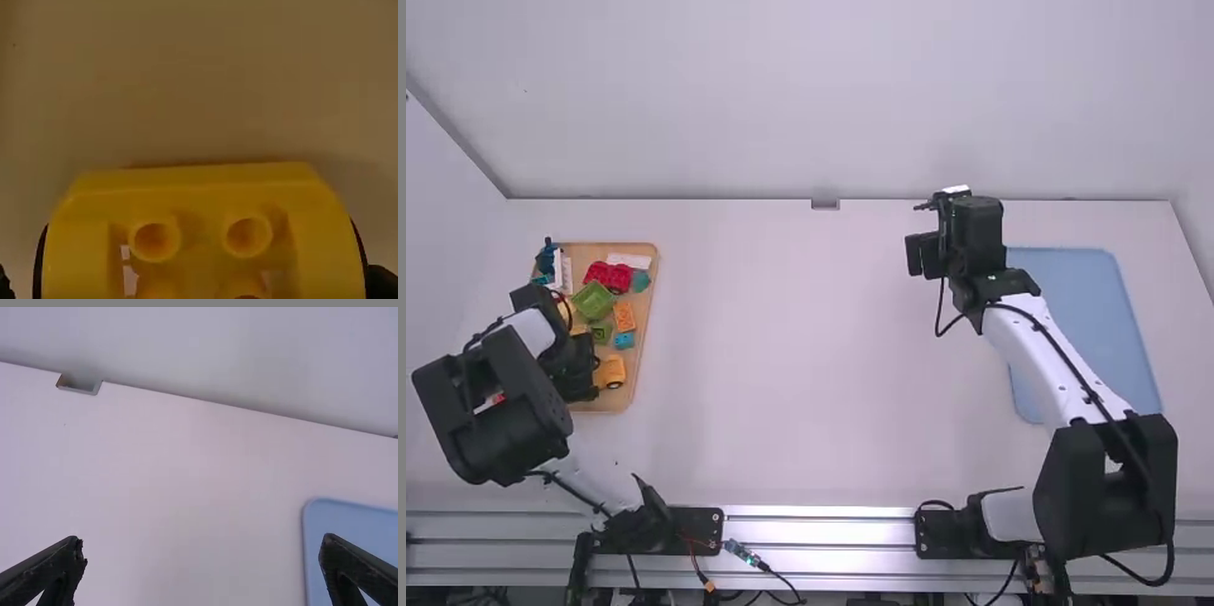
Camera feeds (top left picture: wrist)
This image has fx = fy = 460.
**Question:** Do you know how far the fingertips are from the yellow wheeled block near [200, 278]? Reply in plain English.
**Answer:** The distance separating the yellow wheeled block near [200, 278] from the fingertips is 0.3 inches.

